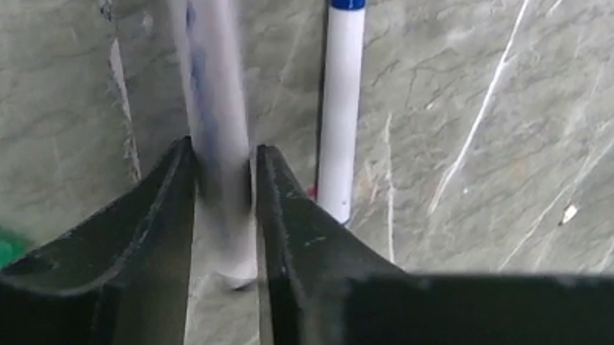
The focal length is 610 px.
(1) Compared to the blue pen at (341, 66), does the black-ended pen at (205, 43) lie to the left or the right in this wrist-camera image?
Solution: Left
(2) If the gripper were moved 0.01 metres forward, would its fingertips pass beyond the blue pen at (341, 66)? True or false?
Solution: False
